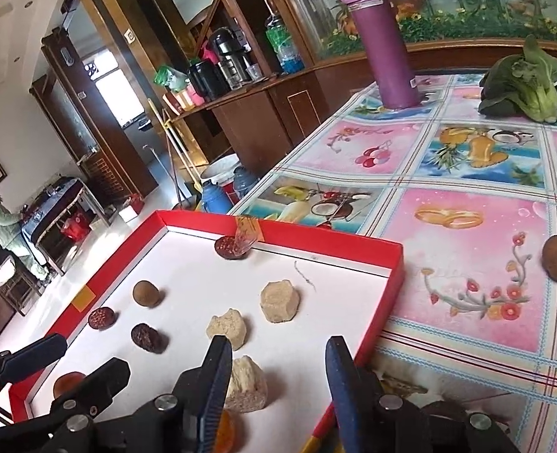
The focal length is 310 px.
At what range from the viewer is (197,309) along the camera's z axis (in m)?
0.216

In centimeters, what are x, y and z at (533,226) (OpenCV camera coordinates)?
(17.6, -0.7, 15.8)

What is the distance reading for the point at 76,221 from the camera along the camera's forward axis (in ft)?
11.254

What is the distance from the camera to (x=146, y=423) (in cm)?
6.2

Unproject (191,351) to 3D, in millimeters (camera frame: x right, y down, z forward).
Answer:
(-58, 81, 185)

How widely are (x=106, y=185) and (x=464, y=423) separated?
14.392 ft

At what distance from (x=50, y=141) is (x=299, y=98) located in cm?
434.5

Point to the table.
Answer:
(457, 251)

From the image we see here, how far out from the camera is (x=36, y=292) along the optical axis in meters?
2.716

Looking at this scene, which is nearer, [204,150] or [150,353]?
[150,353]

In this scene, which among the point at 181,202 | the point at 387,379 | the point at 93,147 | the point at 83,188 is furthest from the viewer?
the point at 93,147

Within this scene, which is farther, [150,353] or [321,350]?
[150,353]

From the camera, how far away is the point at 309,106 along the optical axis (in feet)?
4.575

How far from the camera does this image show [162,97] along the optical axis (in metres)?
1.766

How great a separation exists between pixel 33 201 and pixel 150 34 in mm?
3290

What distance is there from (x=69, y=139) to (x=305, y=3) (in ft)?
13.679

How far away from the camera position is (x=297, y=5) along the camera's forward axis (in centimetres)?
115.0

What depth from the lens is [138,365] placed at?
0.618 feet
